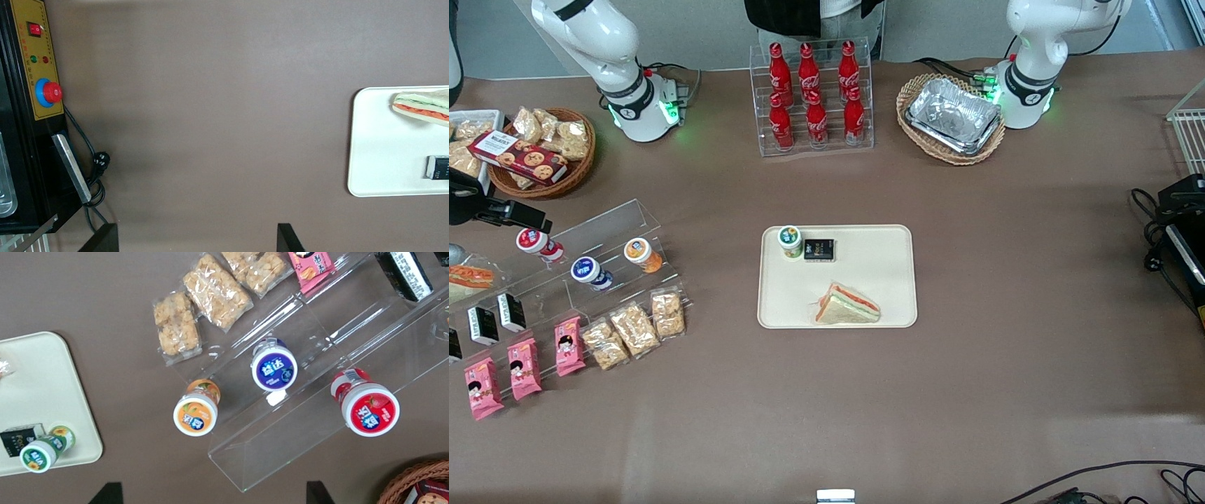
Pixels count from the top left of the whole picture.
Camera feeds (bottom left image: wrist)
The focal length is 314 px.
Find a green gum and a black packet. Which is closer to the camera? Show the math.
Green gum: at (44, 451), depth ≈ 53.2 cm
Black packet: at (21, 439), depth ≈ 59.1 cm
Compare the depths: 53.2 < 59.1
Answer: green gum
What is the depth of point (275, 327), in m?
0.521
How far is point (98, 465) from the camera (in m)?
0.632
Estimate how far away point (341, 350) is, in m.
0.454
